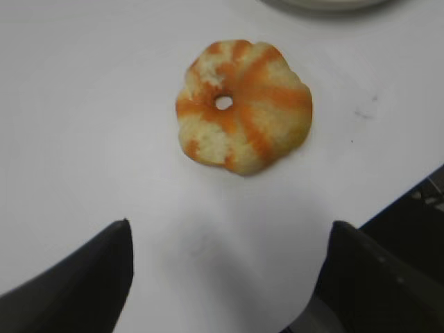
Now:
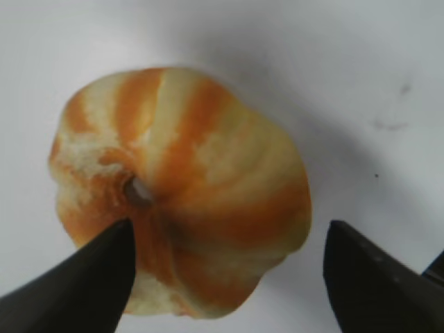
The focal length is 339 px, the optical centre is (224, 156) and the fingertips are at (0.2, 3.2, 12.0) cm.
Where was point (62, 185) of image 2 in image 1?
[187, 84]
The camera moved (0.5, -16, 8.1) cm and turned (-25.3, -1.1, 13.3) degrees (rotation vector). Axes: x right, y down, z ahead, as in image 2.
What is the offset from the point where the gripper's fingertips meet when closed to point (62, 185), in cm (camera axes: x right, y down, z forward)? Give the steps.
Same point in image 1: (187, 84)
Lens distortion: small
With the camera's turn undone = (187, 84) rotated by (25.3, 1.1, -13.3) degrees = (147, -87)
Disparity in y = -87 - 185 = -272 px
Pixels from centre = -87 - 156 = -243 px
Depth = (focal length * move down - pixels from centre * move ahead) / disparity = (339 * (-16) - (-243) * 8.1) / (-272) = (-5424 - (-1968.3)) / (-272) = -3455.7 / (-272) = 12.7 cm
Right of the camera = (x - centre x) * depth / focal length = (62 - 224) * 12.7 / 339 = -6.1 cm
Down from the camera = (y - centre y) * depth / focal length = (185 - 156) * 12.7 / 339 = 1.1 cm
Offset = (right, down, depth) - fingertips = (-6.1, 1.1, 12.7) - (0.2, 3.2, 12.0) = (-6.3, -2.1, 0.7) cm
Would the fingertips close on that exact spot? no
